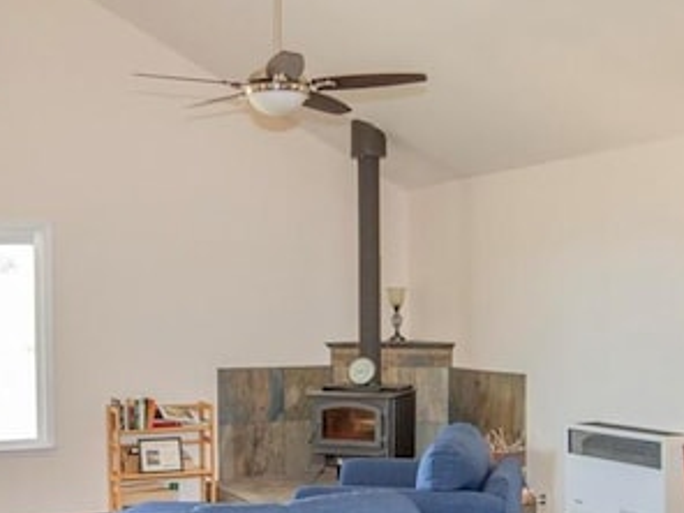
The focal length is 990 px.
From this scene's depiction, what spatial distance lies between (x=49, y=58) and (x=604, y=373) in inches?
176

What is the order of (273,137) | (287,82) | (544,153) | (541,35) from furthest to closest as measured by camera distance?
(273,137) → (544,153) → (541,35) → (287,82)

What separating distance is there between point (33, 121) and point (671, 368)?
465cm

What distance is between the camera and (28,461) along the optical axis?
7032 mm

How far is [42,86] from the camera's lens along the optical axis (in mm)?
7247

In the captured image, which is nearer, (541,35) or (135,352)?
(541,35)

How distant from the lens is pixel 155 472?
7.15m

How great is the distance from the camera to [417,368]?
7685 mm

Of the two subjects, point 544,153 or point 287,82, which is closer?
point 287,82

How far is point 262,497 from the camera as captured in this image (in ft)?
22.5

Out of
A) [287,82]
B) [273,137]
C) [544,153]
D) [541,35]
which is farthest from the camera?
[273,137]

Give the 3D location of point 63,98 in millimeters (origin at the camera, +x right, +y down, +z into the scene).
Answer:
(-2054, -1161, 7313)

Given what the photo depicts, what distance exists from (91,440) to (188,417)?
0.75 metres

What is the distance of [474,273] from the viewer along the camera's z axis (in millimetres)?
7634

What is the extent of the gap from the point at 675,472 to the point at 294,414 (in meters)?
3.32

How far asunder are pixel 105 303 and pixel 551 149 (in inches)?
132

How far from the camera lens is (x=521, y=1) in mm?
5208

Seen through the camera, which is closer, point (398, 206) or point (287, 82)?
point (287, 82)

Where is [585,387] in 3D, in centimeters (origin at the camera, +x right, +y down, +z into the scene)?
(156, 85, 646)

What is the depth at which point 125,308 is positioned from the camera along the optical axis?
7397 millimetres

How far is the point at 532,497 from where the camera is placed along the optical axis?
6.65 meters

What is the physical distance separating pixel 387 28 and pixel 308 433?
3423 mm

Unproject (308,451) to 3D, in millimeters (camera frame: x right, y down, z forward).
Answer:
(-273, 1583, 7947)
